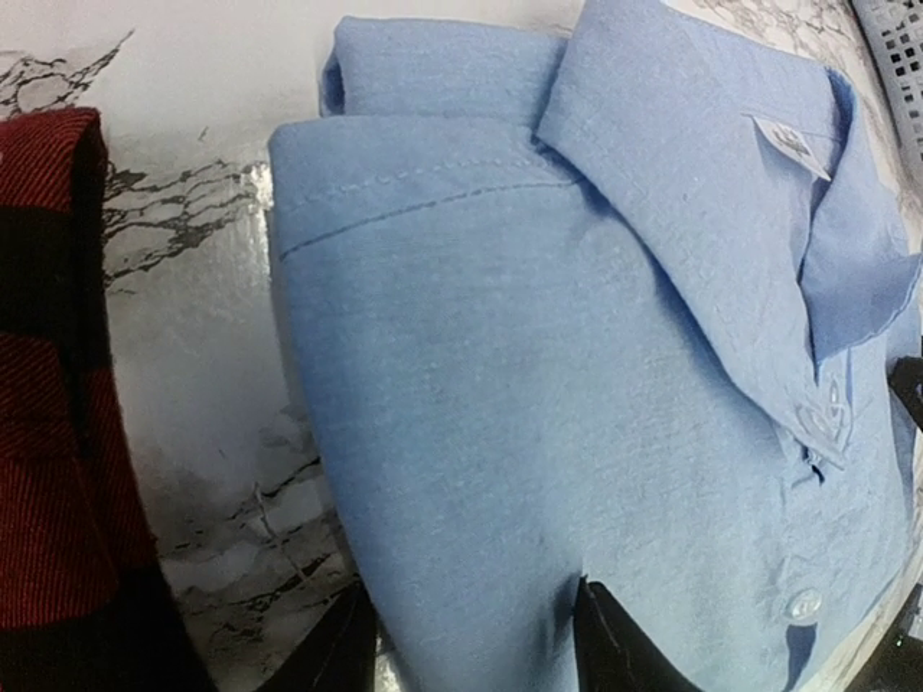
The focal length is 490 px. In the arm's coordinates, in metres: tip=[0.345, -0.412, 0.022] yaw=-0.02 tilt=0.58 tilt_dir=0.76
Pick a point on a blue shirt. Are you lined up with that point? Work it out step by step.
Blue shirt: at (600, 332)
Going straight down, the gripper lands at: (475, 608)
Gap right in the picture ~ 0.016 m
Gap up in the picture ~ 0.057 m
Picture right, in the arm's axes = (cos(yaw), sin(yaw)) = (cos(-0.02), sin(-0.02)) = (1.000, -0.020)
Picture up, in the arm's axes = (-sin(yaw), cos(yaw)) = (0.020, 1.000)
Move = gap right * picture right + gap up * picture up = 0.016 * (1.000, -0.020) + 0.057 * (0.020, 1.000) = (0.017, 0.057) m
New position = tip + move = (0.345, -0.412) + (0.017, 0.057) = (0.362, -0.355) m
Length of the move = sqrt(0.017**2 + 0.057**2) = 0.059 m
Lined up (within 0.02 m)? 0.059 >= 0.02, so no
